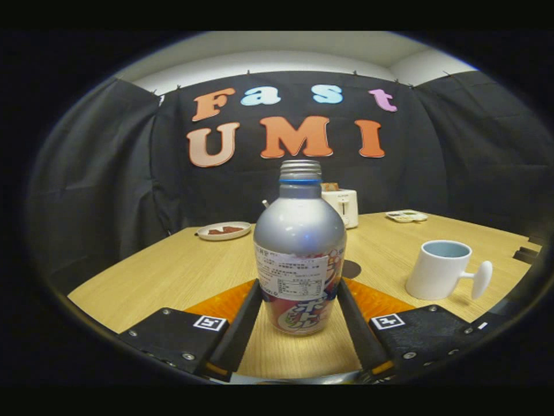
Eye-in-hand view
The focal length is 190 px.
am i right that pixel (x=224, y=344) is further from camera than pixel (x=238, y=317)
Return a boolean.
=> False
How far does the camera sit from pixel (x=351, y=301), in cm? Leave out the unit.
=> 9.5
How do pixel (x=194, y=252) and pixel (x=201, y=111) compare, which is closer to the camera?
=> pixel (x=194, y=252)
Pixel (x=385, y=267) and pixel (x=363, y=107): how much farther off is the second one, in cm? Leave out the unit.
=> 42.6
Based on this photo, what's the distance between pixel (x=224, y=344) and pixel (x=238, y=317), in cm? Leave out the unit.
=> 2.5
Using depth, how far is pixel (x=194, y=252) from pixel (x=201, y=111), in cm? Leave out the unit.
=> 76.7
